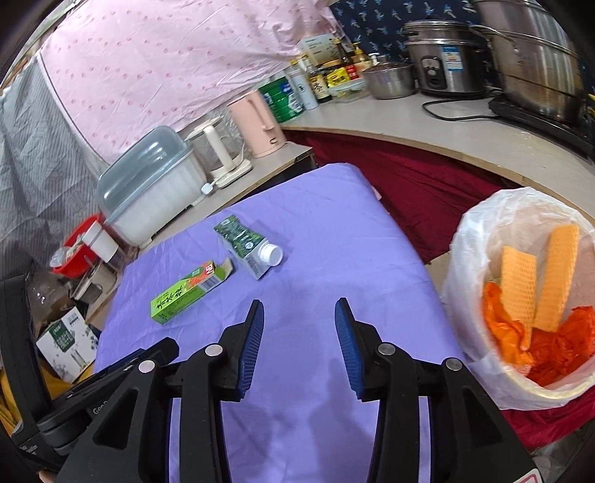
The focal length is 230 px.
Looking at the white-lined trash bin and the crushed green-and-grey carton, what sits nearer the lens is the white-lined trash bin.
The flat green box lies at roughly 32.4 cm from the camera.
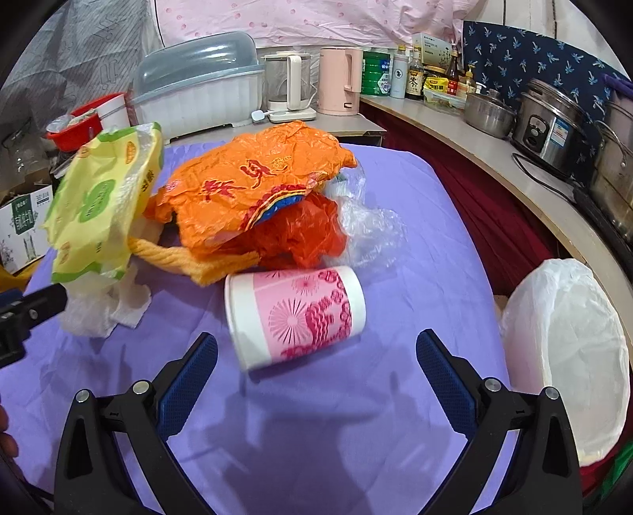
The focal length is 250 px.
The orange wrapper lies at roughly 14.8 cm from the camera.
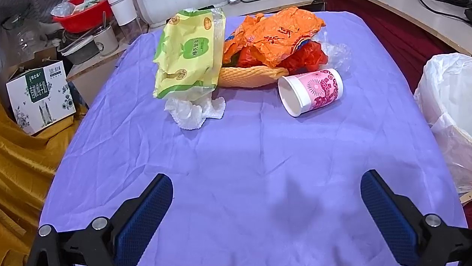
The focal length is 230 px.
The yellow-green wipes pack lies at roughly 32.8 cm from the camera.
